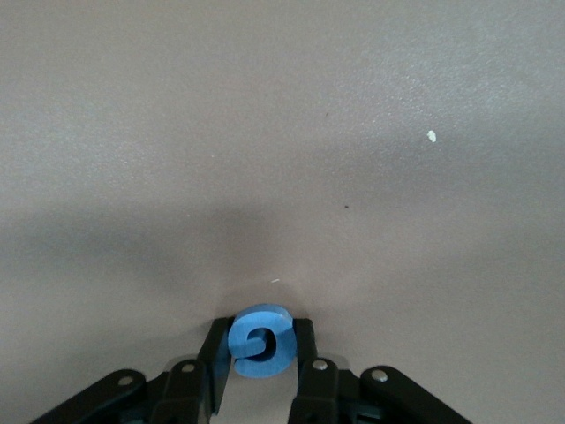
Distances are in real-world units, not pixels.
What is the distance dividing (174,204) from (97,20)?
0.268ft

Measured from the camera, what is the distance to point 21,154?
0.147m

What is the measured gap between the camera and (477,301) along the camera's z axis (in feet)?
0.513

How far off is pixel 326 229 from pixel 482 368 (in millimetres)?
101

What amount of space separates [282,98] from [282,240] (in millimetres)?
61

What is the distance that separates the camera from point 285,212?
15.1 centimetres

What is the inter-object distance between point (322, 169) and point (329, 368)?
0.259 feet

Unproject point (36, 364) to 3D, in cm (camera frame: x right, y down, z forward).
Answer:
(-11.7, 7.1, 15.9)

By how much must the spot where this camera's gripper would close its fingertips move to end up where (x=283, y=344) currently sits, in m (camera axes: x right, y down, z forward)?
(0.011, -0.003, -0.015)

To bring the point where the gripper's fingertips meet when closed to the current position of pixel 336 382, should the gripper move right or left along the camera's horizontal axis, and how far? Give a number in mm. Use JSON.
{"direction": "right", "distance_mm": 27}

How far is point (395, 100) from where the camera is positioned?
145 mm

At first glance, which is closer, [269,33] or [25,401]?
[269,33]

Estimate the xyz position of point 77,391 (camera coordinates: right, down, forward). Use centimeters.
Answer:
(-9.9, 8.5, 16.1)

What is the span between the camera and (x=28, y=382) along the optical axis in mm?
161

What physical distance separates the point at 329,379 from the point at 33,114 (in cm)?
15.9

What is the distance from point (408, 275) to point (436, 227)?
0.025 meters

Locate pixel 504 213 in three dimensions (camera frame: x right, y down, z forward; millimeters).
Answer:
(98, 0, 151)

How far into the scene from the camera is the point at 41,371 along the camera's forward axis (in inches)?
6.29

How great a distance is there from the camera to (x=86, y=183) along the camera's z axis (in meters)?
0.149

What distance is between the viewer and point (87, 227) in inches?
5.95

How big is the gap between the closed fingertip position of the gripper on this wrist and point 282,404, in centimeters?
3.3

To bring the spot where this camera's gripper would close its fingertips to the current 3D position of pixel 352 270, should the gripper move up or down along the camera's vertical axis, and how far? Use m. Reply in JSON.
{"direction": "up", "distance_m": 0.034}

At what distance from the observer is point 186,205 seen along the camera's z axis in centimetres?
15.0
